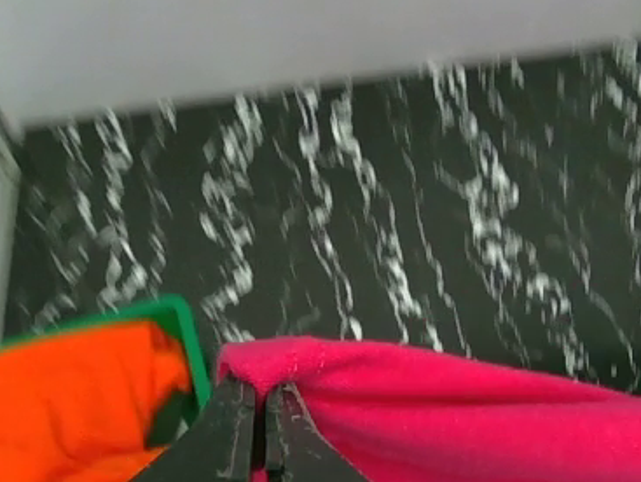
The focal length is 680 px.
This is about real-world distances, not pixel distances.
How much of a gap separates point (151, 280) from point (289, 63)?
0.305 meters

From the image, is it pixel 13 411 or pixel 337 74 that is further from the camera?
pixel 337 74

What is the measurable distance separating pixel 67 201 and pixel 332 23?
0.350 m

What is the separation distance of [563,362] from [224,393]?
1.811 ft

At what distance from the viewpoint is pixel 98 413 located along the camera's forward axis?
0.521 metres

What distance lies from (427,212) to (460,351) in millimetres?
161

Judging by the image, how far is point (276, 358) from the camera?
0.141 m

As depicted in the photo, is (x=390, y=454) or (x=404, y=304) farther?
(x=404, y=304)

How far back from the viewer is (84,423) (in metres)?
0.510

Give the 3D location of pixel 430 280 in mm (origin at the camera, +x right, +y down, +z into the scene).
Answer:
(105, 39, 668)

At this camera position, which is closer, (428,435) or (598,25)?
(428,435)

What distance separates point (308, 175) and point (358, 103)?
0.121 meters

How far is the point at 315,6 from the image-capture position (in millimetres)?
746

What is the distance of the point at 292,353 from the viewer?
144 millimetres

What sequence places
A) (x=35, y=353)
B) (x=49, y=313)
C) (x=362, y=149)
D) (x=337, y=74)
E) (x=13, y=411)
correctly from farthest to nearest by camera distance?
(x=337, y=74), (x=362, y=149), (x=49, y=313), (x=35, y=353), (x=13, y=411)

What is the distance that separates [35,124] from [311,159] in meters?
0.337

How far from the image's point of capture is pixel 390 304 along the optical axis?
65.3 centimetres

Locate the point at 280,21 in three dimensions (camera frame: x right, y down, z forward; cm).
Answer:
(-4.5, -23.5, 75.5)

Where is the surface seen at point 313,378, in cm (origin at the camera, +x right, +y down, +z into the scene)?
(-0.2, 3.0, 14.6)

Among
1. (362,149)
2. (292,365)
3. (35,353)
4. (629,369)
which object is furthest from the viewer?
(362,149)

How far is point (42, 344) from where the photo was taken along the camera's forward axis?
0.557 metres

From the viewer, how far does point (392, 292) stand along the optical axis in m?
0.660

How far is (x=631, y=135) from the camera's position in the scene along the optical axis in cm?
77.0
